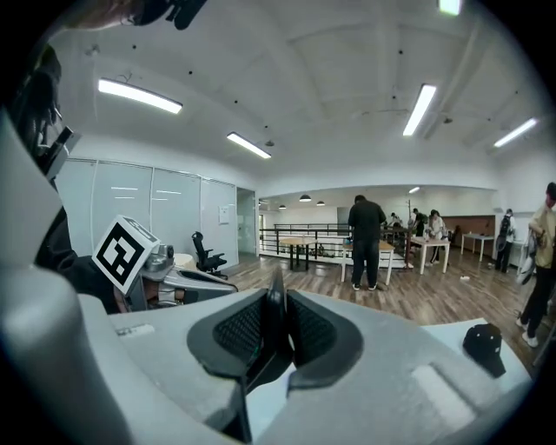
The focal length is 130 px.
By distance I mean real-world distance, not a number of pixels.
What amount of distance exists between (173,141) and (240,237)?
10.678ft

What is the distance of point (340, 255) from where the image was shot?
3.711m

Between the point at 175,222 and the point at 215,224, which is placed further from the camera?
the point at 215,224

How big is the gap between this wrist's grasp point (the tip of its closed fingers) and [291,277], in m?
2.865

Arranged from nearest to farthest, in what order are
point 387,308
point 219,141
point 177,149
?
1. point 387,308
2. point 177,149
3. point 219,141

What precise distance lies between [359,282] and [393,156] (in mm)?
3249

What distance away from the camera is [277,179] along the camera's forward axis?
4168 mm

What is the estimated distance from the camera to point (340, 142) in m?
3.186

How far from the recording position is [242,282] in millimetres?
2520

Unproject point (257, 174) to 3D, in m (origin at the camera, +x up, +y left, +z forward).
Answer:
(1.756, 0.826, 4.419)

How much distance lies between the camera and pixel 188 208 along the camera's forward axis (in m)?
2.444

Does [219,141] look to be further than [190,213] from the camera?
Yes

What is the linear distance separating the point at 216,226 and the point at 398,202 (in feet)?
25.525

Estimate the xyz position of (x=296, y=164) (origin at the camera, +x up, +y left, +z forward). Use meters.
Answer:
(1.843, -0.489, 3.849)

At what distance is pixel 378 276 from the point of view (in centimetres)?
234.1

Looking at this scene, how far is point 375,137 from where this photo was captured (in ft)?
8.889

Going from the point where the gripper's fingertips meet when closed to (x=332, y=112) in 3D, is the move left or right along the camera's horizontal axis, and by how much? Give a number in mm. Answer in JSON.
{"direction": "right", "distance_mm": 1164}

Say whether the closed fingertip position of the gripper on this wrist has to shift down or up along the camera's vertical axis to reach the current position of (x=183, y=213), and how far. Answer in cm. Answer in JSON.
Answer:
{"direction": "up", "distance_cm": 27.3}

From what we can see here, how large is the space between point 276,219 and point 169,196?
15.071 feet

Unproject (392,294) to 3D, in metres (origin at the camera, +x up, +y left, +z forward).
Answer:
(-1.190, -1.882, 1.657)

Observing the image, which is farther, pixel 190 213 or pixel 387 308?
pixel 190 213

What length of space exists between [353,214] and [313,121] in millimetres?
2437

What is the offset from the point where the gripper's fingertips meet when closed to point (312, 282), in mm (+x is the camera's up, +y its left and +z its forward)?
(-1127, -642, 2383)

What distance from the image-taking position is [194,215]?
257.1 centimetres

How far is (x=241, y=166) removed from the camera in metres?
3.755

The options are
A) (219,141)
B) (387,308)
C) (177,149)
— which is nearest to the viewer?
(387,308)

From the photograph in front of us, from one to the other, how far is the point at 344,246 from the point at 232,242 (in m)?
2.852
